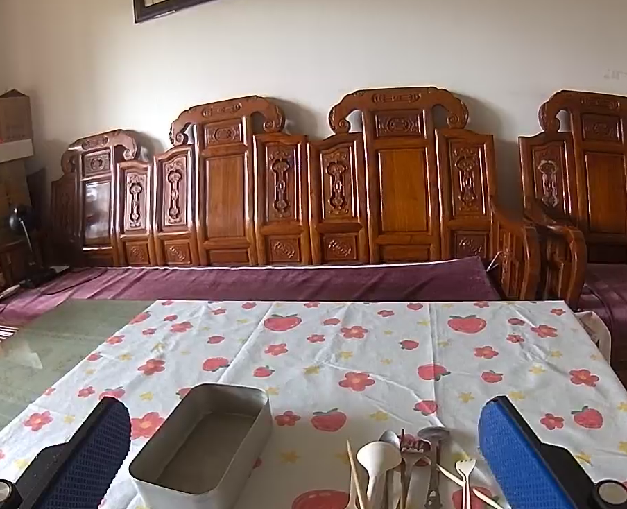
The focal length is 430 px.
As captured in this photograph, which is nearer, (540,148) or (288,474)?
(288,474)

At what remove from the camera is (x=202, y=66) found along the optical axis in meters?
1.675

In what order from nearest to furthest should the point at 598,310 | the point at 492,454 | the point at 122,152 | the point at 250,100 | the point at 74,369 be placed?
the point at 492,454 → the point at 74,369 → the point at 598,310 → the point at 250,100 → the point at 122,152

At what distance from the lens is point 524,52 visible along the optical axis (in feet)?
4.467

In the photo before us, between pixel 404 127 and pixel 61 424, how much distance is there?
1420mm

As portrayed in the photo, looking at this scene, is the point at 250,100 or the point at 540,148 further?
the point at 250,100

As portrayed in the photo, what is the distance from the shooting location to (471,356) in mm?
694

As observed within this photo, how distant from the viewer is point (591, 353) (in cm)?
63.8

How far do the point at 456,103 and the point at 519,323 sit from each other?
965 millimetres

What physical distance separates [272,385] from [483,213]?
3.647 feet

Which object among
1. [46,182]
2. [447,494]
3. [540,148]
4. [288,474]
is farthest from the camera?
[46,182]

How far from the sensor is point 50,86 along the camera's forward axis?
1865 millimetres

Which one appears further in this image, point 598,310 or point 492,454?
point 598,310

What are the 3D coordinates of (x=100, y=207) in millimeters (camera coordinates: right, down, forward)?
(-1026, -240, 1885)

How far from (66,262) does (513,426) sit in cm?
227.4

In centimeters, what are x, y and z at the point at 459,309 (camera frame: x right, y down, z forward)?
(31.5, 11.6, 87.9)

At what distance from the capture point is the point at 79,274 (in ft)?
5.836

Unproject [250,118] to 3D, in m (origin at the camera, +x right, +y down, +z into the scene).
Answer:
(-0.250, -0.551, 1.651)

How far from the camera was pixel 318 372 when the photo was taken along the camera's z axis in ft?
2.286

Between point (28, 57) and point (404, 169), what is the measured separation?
214.4cm

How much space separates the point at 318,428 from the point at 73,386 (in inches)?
18.88

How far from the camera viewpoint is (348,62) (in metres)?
1.542

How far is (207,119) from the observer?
169.7cm
